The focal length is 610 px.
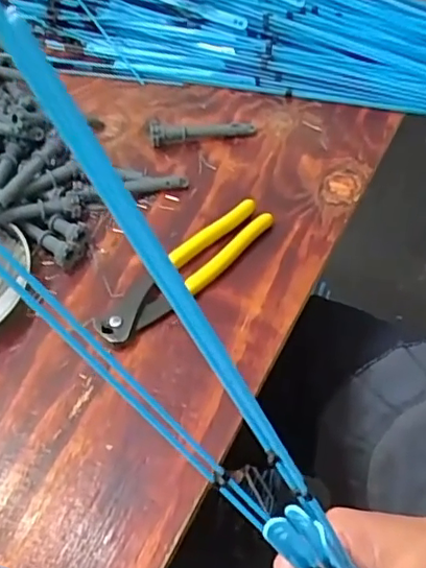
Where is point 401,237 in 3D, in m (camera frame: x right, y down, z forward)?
(0.433, -0.106, 1.384)

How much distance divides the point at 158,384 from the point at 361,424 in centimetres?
21.1

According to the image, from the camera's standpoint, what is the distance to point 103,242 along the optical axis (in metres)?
0.494

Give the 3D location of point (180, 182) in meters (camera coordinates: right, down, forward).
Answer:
(-0.028, -0.086, 0.520)

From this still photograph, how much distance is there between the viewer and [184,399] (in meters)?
0.417

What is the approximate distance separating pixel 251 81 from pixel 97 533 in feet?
1.421

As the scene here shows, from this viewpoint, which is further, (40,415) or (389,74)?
(389,74)

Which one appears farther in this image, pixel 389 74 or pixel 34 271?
pixel 389 74

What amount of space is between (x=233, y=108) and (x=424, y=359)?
29.6cm

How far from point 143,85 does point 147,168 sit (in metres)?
0.110

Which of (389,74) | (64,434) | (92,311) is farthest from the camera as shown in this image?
(389,74)

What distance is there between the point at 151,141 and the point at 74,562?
0.354 metres

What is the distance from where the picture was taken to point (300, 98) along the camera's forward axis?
593 millimetres

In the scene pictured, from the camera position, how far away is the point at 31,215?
19.31 inches

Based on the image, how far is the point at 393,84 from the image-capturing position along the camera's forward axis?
576mm

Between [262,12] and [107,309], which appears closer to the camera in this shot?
[107,309]

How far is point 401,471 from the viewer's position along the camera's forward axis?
20.22 inches

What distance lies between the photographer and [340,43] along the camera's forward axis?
58.6 cm

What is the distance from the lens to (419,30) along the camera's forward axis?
23.23 inches

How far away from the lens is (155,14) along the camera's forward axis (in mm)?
624

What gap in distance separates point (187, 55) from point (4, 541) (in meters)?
0.469

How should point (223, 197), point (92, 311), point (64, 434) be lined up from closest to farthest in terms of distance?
point (64, 434)
point (92, 311)
point (223, 197)

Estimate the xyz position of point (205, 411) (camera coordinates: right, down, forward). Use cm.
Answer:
(-0.5, 8.7, 40.8)
